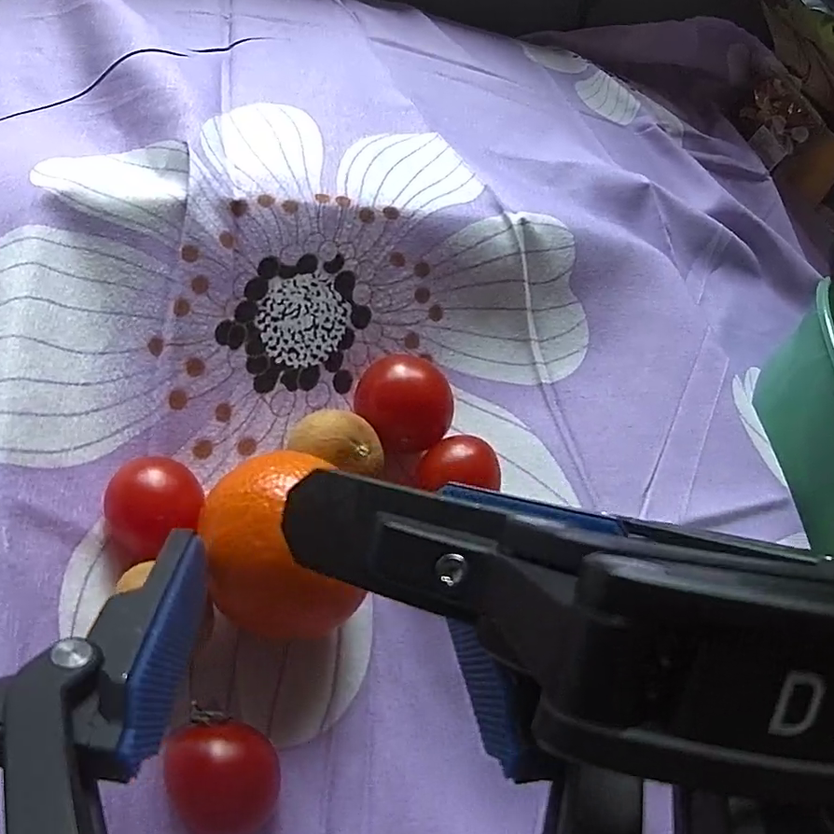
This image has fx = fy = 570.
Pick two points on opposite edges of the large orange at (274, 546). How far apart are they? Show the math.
Real span ≈ 4.2 cm
Opposite edges: (250, 458), (299, 637)
Apparent span = √((299 − 250)² + (637 − 458)²) = 186 px
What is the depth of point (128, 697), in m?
0.070
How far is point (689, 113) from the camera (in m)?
0.474
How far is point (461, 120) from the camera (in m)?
0.302
